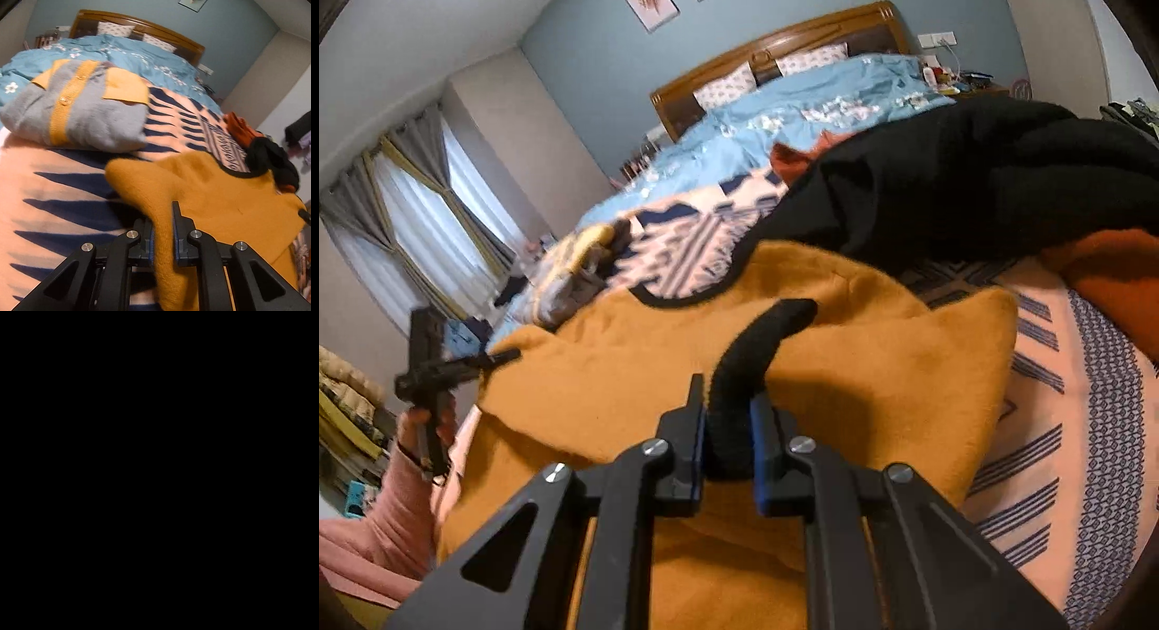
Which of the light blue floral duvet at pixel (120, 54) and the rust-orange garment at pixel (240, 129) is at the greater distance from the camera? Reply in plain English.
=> The light blue floral duvet, I'd say.
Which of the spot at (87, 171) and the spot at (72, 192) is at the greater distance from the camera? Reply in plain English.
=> The spot at (87, 171), I'd say.
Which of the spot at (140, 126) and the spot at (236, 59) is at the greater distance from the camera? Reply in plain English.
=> The spot at (236, 59), I'd say.
